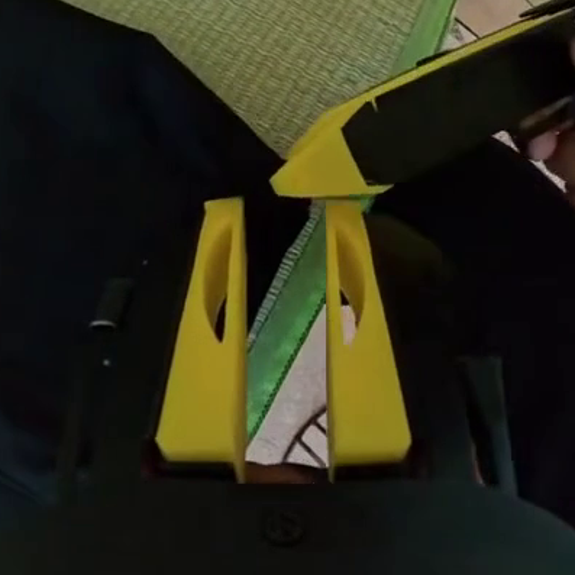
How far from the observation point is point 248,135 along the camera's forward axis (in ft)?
0.535

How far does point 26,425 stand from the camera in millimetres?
142

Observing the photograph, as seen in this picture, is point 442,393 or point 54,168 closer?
point 442,393

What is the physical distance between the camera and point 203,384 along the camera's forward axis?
7.6 cm

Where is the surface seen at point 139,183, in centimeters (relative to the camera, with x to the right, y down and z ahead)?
(-6.0, -4.1, 15.6)

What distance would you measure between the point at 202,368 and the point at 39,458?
0.118 m

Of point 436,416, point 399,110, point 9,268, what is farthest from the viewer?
point 9,268

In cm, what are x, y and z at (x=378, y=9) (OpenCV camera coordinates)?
(5.6, -16.4, 20.3)

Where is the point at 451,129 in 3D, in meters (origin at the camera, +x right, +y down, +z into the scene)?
(0.044, -0.041, 0.098)

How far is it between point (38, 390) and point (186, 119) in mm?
127

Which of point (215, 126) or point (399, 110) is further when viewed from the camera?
point (215, 126)

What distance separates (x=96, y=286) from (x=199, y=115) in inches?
3.25

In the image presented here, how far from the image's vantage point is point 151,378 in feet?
0.251

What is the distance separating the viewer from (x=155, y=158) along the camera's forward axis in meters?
0.157

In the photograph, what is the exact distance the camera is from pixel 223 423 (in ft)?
0.231

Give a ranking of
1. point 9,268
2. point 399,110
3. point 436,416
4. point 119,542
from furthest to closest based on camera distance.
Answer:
point 9,268 > point 399,110 > point 436,416 > point 119,542

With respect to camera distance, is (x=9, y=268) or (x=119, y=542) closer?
(x=119, y=542)

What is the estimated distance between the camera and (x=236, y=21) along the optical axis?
0.181 m

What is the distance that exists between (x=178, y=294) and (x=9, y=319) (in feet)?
0.335

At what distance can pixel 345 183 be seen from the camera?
11.2 cm

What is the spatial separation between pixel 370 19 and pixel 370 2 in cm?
1.5

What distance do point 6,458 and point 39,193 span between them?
0.366ft

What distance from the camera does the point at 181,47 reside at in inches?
6.80
